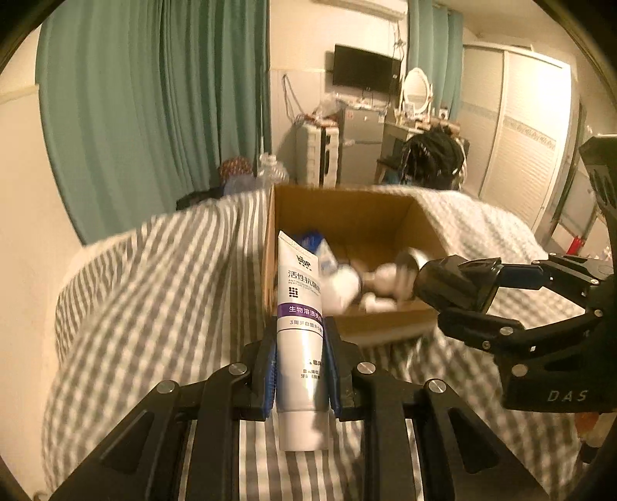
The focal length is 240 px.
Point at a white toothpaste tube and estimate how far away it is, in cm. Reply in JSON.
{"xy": [303, 406], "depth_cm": 8.3}
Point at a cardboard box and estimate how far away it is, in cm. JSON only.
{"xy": [365, 225], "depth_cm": 36.8}
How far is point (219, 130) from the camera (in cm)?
173.3
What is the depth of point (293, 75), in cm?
153.5
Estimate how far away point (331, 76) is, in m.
1.57
